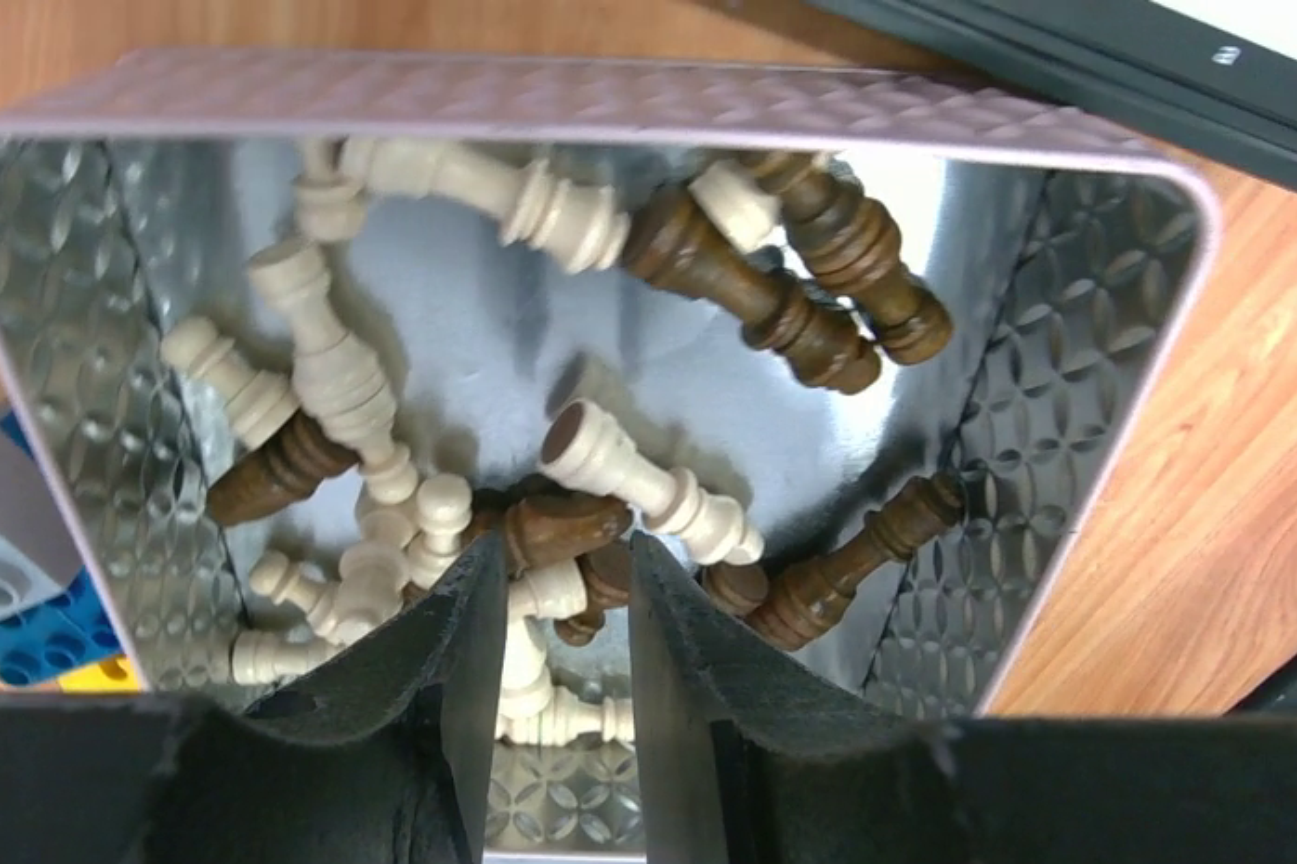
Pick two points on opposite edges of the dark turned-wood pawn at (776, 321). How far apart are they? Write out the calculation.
Physical span ≈ 5.5 cm
Edges: (636, 214), (863, 387)
Span in the image = √((863 - 636)² + (387 - 214)²) = 285 px
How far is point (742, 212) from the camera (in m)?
0.133
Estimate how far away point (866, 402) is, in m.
0.173
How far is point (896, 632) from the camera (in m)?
0.205
